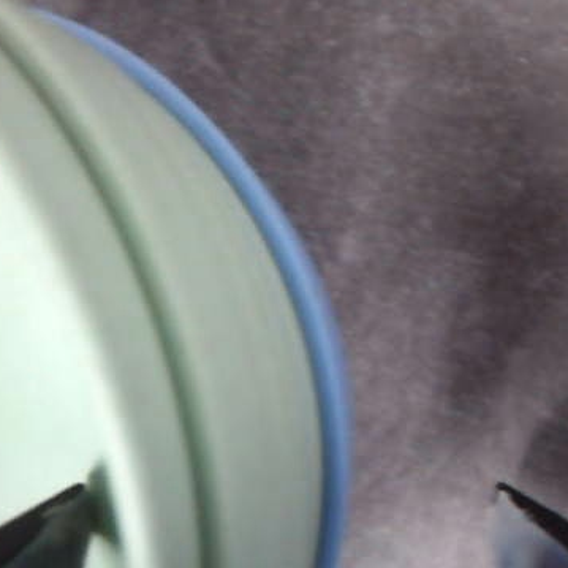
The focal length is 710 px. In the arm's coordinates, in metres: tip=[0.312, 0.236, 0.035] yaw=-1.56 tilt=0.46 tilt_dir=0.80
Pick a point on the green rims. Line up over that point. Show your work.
Green rims: at (171, 385)
Going straight down, the gripper lands at: (326, 479)
Gap right in the image ≈ 0.008 m (as if seen from straight overhead; perspective puts the point's pixel left of the landing spot)
Gap up in the image ≈ 0.027 m
Image right, in the arm's axes = (cos(yaw), sin(yaw)) = (cos(-1.56), sin(-1.56)) = (0.011, -1.000)
Image up, in the arm's axes = (-sin(yaw), cos(yaw)) = (1.000, 0.011)
Move = gap right × image right + gap up × image up = 0.008 × (0.011, -1.000) + 0.027 × (1.000, 0.011) = (0.027, -0.008) m
New position = tip + move = (0.312, 0.236) + (0.027, -0.008) = (0.339, 0.228) m
Distance to move = √(0.027² + (-0.008)²) = 0.028 m
Lined up already (within 0.02 m)? 0.028 ≥ 0.02, so no
